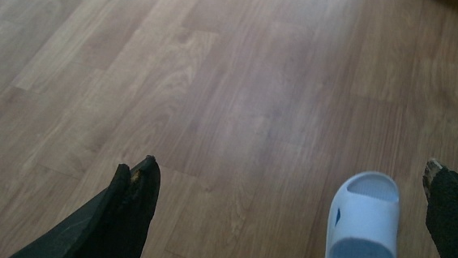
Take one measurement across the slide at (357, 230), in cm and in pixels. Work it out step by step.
True span ≈ 9.1 cm
Edge pixels: (326, 228), (396, 234)
Span in pixels = √((396 − 326)² + (234 − 228)²) = 70 px
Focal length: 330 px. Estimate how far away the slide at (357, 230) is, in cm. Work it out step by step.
Distance = focal length × true span / span in pixels = 330 × 9.1 / 70 = 42.9 cm
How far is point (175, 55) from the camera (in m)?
0.711
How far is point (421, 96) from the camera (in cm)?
56.6
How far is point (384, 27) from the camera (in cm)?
65.0
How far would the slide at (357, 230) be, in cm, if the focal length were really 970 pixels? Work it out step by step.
Distance = focal length × true span / span in pixels = 970 × 9.1 / 70 = 126.1 cm
